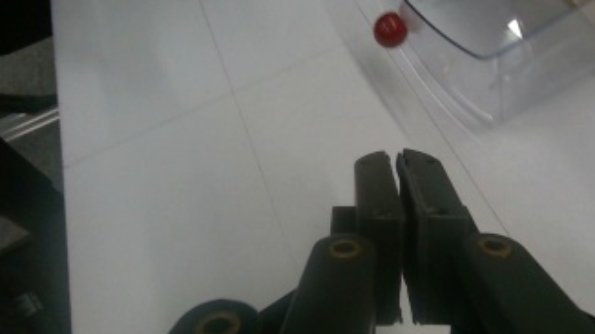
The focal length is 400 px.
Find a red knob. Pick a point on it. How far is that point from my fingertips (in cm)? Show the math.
Where the fingertips would meet: pixel (390, 185), depth ≈ 11.2 cm
Red knob: pixel (389, 30), depth ≈ 18.6 cm
Ahead = object depth - fingertip depth = 18.6 - 11.2 = 7.4 cm
Right of the fingertips ≈ 0.6 cm
Down from the fingertips ≈ -6.8 cm
Straight-line distance = √(ahead² + right² + down²) = √(7.4² + 0.6² + (-6.8)²) = 10.1 cm
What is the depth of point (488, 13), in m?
0.230
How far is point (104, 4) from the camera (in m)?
0.287
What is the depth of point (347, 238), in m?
0.076
